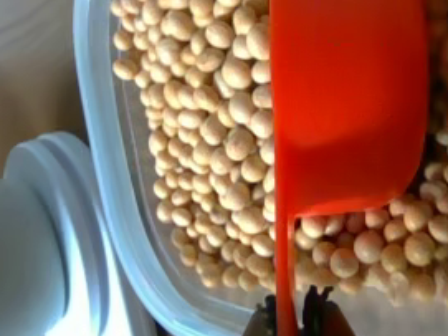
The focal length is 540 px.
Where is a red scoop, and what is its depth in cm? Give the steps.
Pixel: (347, 27)
Endpoints: (274, 144), (422, 140)
Size in the image = √((422 − 274)² + (144 − 140)²) = 148 px
Actual size ≈ 2.8 cm
Distance = focal length × actual size / size in the image = 540 × 2.8 / 148 = 10.2 cm
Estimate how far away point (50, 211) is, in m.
0.31
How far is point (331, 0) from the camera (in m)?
0.10
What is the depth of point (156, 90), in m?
0.16
